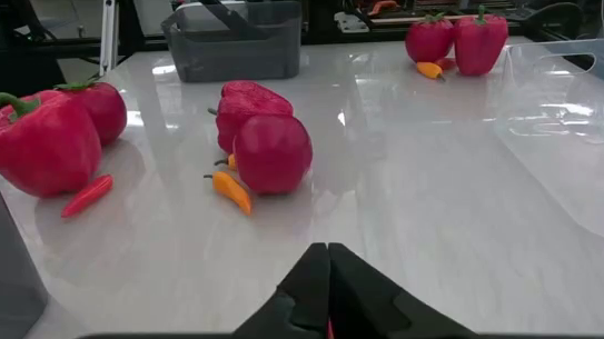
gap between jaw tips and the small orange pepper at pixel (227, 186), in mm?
About 206 millimeters.

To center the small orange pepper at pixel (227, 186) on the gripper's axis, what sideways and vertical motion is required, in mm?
68 millimeters to the left, 43 millimeters down.

